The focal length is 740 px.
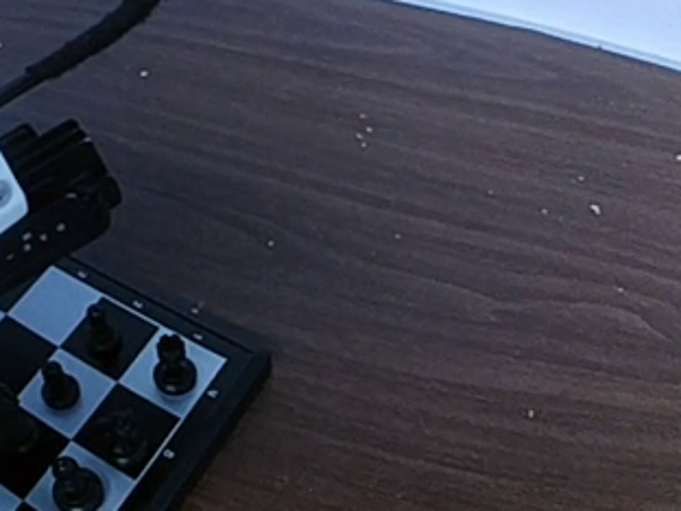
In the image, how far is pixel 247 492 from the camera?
28.6 centimetres

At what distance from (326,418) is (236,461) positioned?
0.139ft

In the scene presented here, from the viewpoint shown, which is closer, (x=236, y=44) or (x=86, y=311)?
(x=86, y=311)

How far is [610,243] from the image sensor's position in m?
0.388

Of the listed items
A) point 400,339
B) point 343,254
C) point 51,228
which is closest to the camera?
point 51,228

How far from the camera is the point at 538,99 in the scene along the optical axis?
0.457m

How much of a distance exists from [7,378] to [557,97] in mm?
364

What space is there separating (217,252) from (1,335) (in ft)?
0.369

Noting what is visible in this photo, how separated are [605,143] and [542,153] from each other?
4.9 centimetres

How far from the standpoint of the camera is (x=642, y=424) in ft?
1.053

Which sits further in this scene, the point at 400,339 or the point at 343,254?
the point at 343,254

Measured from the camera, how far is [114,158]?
39.3 cm

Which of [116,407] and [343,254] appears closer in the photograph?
[116,407]

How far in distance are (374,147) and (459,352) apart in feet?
0.442

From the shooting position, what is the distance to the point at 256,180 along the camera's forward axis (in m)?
0.391

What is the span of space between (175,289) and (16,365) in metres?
0.085

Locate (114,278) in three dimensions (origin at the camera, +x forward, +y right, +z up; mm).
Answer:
(323, -101, -11)

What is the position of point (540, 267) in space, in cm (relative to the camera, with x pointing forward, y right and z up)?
(37.2, 10.3, -0.7)

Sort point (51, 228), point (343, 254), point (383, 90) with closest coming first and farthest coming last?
point (51, 228) → point (343, 254) → point (383, 90)

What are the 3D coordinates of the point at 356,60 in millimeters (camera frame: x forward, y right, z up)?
(464, 12, 124)

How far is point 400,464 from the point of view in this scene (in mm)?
301

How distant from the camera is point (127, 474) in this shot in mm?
268

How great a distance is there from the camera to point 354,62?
18.19 inches
